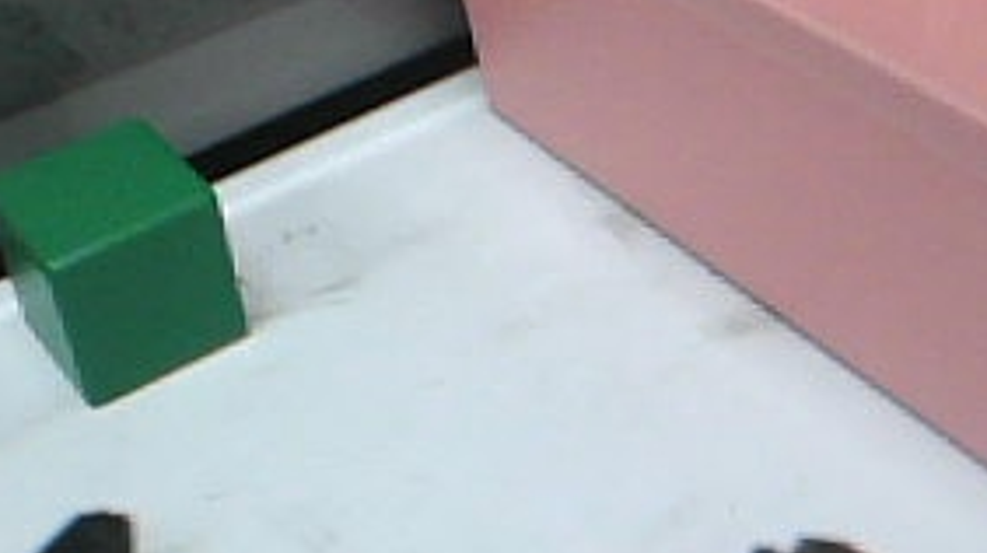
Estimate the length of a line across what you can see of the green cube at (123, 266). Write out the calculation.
Actual span ≈ 6.6 cm
Opposite edges: (74, 145), (166, 372)
Span in pixels = √((166 - 74)² + (372 - 145)²) = 245 px
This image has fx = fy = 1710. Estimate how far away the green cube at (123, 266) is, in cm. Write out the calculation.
Distance from the camera = focal length · actual span / span in pixels = 1710 · 6.6 / 245 = 46.1 cm
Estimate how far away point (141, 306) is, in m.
0.446
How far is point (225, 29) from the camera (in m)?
0.505
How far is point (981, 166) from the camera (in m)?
0.353
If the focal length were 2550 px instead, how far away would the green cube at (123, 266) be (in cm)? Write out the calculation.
Distance from the camera = focal length · actual span / span in pixels = 2550 · 6.6 / 245 = 68.7 cm
